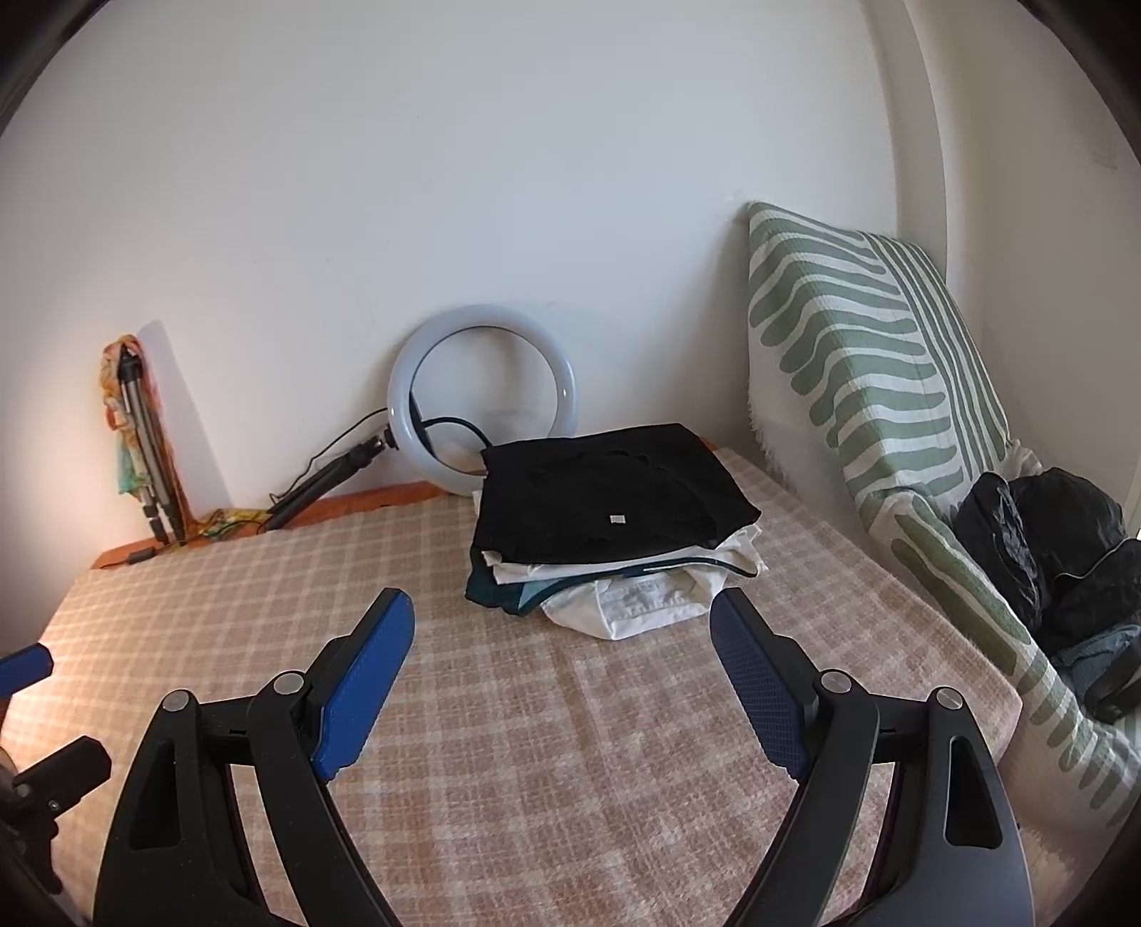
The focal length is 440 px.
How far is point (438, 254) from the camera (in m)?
0.49
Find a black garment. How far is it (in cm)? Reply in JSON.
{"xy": [647, 490], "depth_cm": 40.2}
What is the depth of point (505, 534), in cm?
36.3
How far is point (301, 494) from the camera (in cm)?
51.7
